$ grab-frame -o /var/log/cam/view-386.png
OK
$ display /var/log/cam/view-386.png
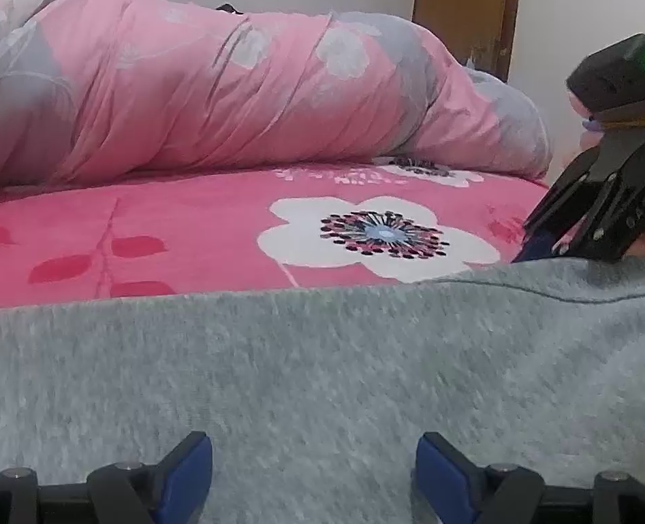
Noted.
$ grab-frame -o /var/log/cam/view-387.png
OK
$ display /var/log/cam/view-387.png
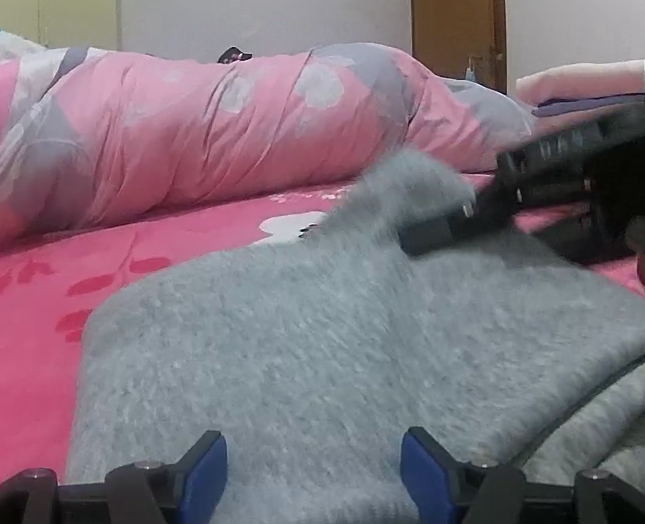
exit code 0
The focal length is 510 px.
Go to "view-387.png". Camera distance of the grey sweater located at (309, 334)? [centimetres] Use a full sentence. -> The depth of the grey sweater located at (309, 334) is 20.0 cm.
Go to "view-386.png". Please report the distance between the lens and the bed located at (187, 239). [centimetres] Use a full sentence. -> The bed located at (187, 239) appears at a camera distance of 41.5 cm.
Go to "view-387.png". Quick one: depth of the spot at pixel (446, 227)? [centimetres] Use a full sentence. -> The spot at pixel (446, 227) is at a depth of 23.8 cm.
